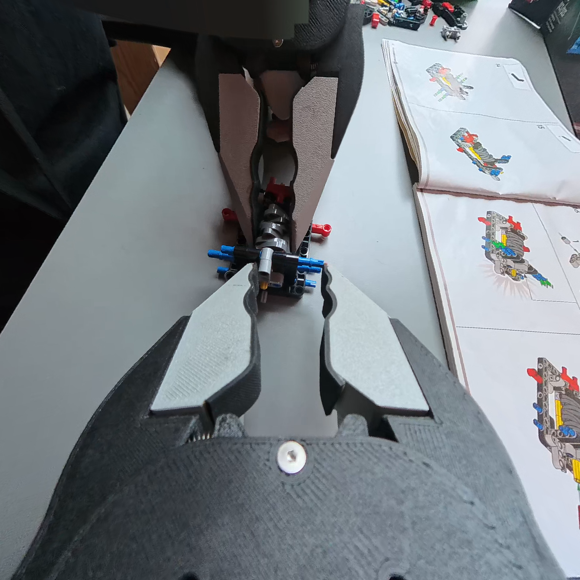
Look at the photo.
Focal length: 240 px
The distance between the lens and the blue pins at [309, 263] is 0.149 metres.
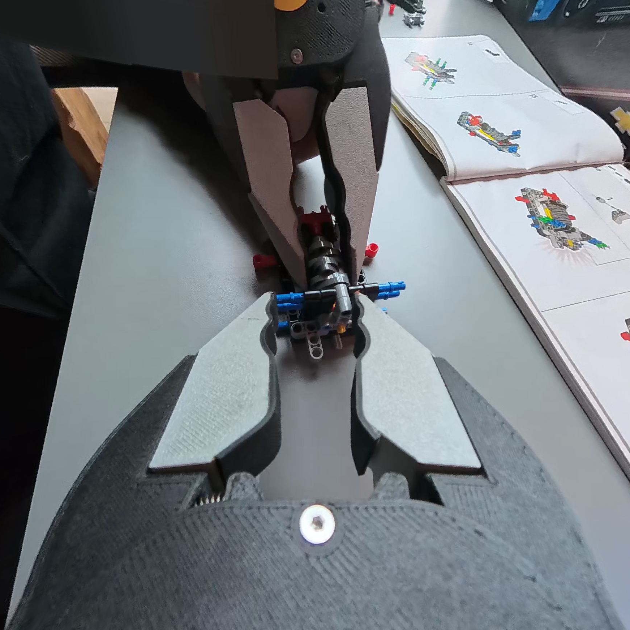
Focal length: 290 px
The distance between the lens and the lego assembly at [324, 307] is 0.159 metres.
